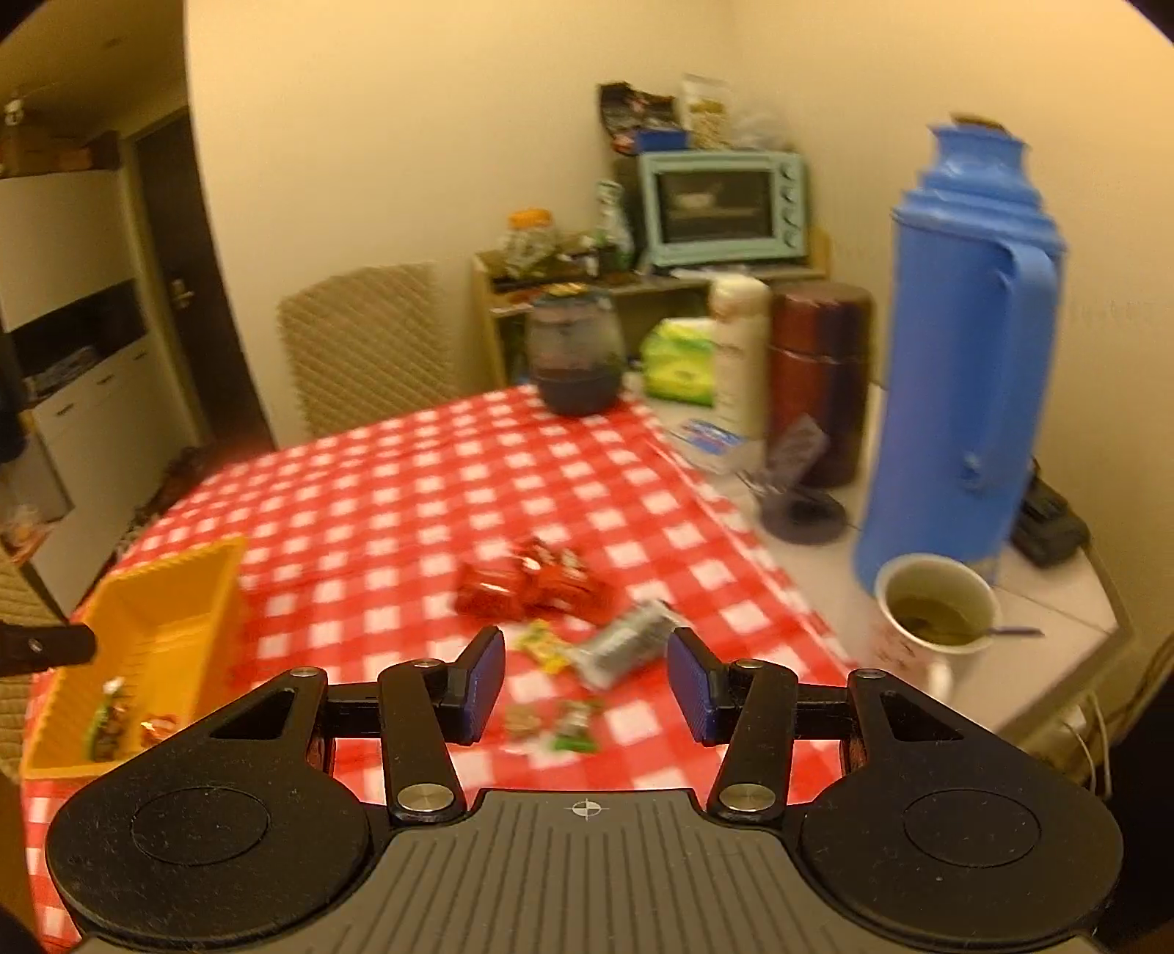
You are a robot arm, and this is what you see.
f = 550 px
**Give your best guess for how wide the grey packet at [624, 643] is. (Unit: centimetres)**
4.0cm wide.

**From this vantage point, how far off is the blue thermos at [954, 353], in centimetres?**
The blue thermos at [954, 353] sits about 26.8cm away.

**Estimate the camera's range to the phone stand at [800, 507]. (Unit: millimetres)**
502mm from the camera.

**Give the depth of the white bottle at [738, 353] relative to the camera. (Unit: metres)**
Roughly 0.580m.

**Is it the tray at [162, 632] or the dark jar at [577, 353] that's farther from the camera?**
It would be the dark jar.

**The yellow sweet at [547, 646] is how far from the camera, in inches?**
About 15.4in.

